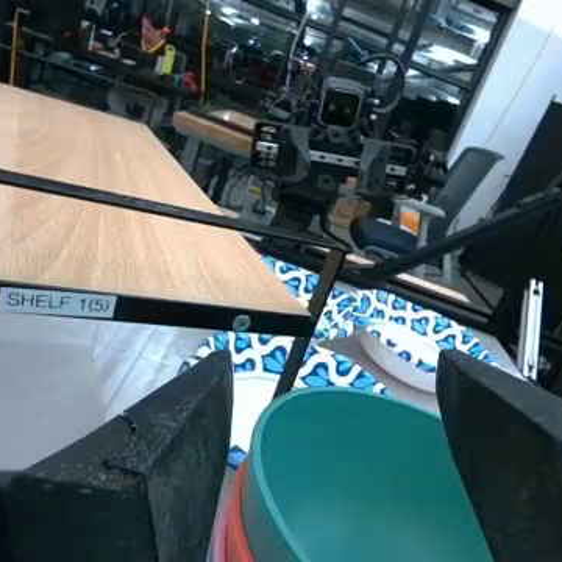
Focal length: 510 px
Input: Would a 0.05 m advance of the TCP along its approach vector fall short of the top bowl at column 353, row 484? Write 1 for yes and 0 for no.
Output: 1
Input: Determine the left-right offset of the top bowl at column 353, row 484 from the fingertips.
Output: right 0.020 m
